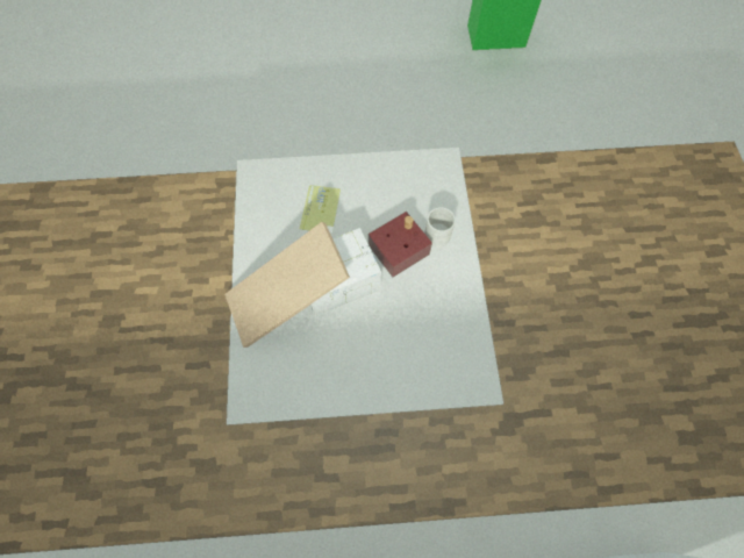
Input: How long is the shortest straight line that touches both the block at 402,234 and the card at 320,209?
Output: 6.2 cm
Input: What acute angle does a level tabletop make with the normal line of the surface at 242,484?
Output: 90°
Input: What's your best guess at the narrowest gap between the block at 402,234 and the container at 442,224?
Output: 0.9 cm
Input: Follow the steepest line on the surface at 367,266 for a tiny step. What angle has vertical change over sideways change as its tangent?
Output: 0°
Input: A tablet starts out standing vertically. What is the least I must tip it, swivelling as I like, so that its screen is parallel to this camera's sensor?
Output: 66°
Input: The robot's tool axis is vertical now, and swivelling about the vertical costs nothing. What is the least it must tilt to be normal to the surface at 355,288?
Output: 89°
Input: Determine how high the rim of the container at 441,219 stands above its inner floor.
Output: 4.5 cm
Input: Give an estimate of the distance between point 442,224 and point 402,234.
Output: 8.3 cm
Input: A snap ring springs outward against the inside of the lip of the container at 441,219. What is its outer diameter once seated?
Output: 3.9 cm
